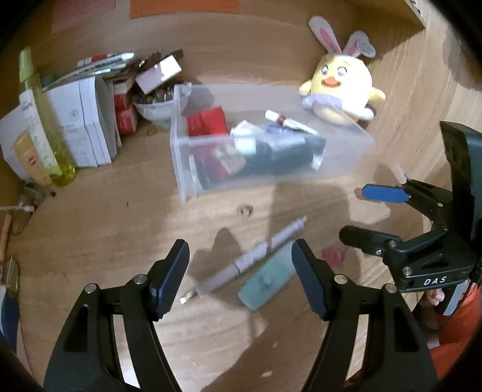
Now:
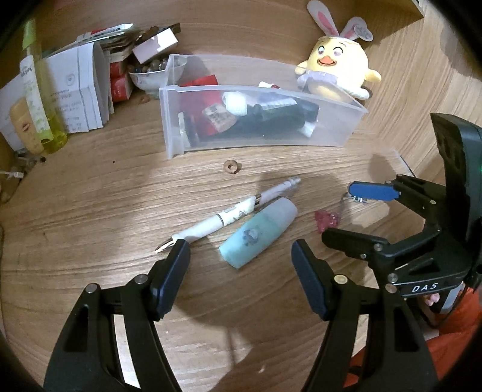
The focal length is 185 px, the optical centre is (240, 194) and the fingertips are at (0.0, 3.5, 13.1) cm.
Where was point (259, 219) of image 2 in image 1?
[272, 266]
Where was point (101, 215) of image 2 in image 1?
[121, 260]
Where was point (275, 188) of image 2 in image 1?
[285, 231]
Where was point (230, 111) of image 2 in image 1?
[240, 152]
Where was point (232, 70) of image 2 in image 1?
[237, 98]
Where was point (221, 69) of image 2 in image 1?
[226, 96]
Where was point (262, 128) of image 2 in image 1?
[271, 167]
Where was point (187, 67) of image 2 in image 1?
[192, 96]
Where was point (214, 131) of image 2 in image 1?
[225, 174]
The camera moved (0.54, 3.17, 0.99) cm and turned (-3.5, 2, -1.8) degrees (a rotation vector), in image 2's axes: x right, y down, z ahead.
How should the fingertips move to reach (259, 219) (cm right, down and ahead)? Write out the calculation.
In image 1: (272, 266)
Lens distortion: too large to triangulate
Depth by eye ≈ 13.8 cm
Right of the camera = (x - centre x) * depth / focal length = (259 - 240) * 13.8 / 185 = 1.4 cm
Down from the camera = (y - centre y) * depth / focal length = (219 - 194) * 13.8 / 185 = 1.9 cm
Offset = (right, down, depth) - fingertips = (1.4, 1.9, 13.8) - (0.0, 3.5, 13.1) = (1.4, -1.6, 0.7) cm
Is that point where the fingertips would close? maybe
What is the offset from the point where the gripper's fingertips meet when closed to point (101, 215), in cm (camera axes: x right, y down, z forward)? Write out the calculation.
In image 1: (121, 260)
Lens distortion: too large to triangulate
Depth by eye ≈ 13.0 cm
Right of the camera ≈ -12.4 cm
Down from the camera ≈ 1.9 cm
Offset = (right, down, depth) - fingertips = (-12.4, 1.9, 13.0) - (0.0, 3.5, 13.1) = (-12.4, -1.6, -0.1) cm
Is that point where the fingertips would close? no
